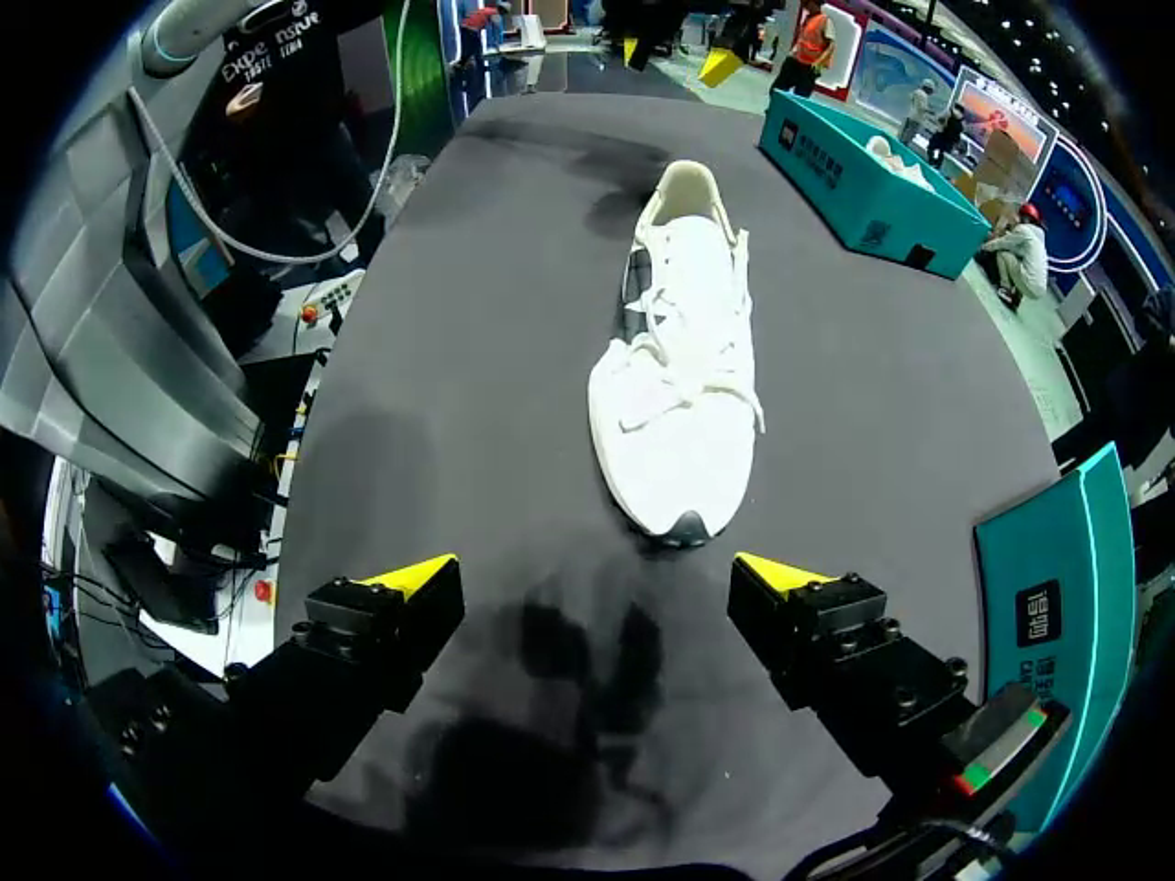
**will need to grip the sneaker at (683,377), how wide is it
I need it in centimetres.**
My estimate is 9.9 centimetres.

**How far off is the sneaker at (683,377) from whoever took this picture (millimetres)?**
Around 217 millimetres.

